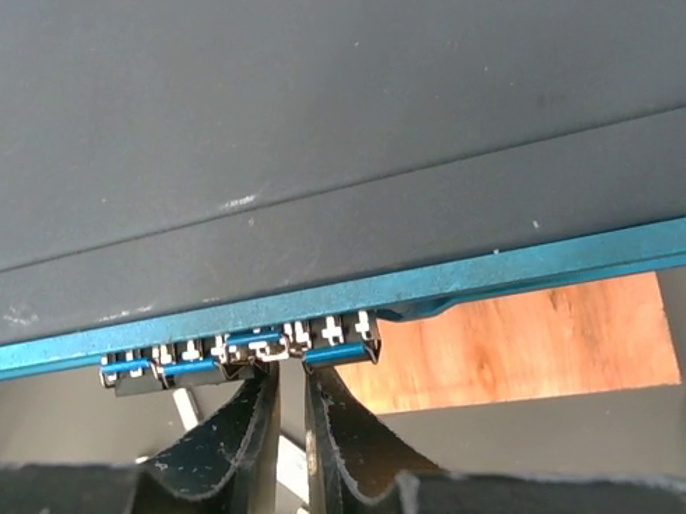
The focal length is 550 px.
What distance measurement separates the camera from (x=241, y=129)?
100 mm

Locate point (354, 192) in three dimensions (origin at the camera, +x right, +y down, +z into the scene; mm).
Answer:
(2, -11, 92)

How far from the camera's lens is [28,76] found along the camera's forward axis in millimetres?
116

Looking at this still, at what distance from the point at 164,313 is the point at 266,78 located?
0.05 meters

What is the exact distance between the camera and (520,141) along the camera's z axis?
8.7 cm

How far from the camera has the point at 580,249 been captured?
0.08m

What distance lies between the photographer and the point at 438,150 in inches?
3.55

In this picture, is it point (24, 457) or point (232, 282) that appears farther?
point (24, 457)

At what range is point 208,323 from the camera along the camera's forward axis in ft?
0.32

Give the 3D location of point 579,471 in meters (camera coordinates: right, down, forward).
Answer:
(0.144, 0.132, 0.337)

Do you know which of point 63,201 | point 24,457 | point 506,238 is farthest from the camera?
point 24,457

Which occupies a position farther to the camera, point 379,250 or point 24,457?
point 24,457

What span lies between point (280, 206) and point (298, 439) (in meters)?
0.33

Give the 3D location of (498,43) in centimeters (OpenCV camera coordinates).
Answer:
(2.5, -3.4, 9.0)

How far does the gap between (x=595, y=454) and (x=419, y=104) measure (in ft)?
1.04

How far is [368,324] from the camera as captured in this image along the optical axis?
0.320ft

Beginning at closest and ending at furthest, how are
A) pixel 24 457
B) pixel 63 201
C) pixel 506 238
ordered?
pixel 506 238
pixel 63 201
pixel 24 457

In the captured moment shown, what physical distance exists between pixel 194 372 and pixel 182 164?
40 mm

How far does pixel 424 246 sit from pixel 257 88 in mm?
42

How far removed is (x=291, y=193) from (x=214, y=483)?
50mm

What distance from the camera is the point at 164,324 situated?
98 mm

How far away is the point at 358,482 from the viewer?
0.07m
